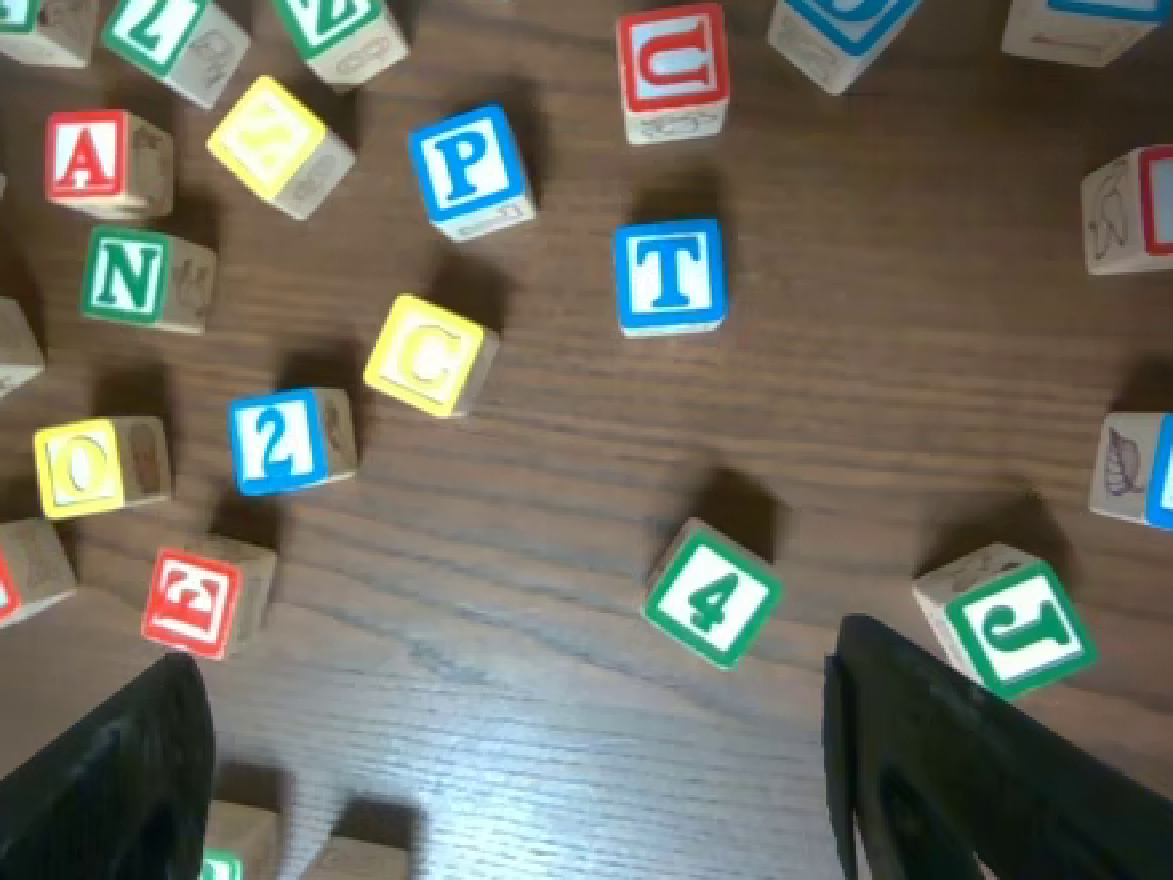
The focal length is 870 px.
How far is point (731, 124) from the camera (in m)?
0.275
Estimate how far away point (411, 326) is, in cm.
26.2
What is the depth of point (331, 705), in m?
0.295
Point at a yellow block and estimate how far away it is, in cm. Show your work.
Position in the image: (265, 142)
Endpoints: (236, 172), (297, 102)
Apparent size = √((297 − 236)² + (172 − 102)²) = 93 px
Actual size ≈ 2.9 cm
Depth = focal length × actual size ÷ apparent size = 870 × 2.9 ÷ 93 = 27.1 cm
